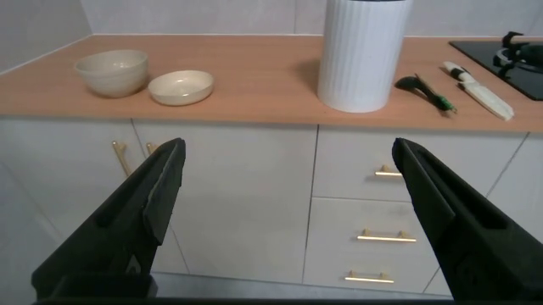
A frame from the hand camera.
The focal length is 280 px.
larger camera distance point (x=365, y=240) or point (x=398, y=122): point (x=365, y=240)
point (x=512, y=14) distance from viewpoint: 0.777 metres
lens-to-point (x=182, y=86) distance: 0.560 metres
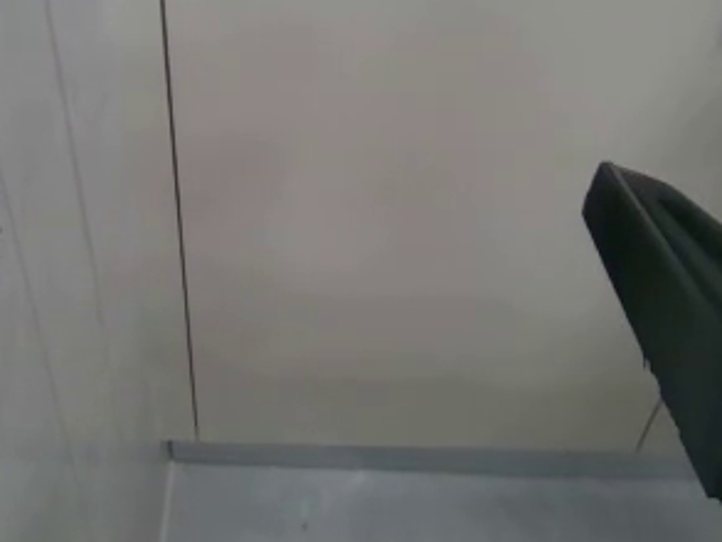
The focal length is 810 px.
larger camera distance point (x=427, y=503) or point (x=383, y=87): point (x=427, y=503)
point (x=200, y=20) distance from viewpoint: 0.513 metres
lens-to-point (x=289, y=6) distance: 0.512 metres
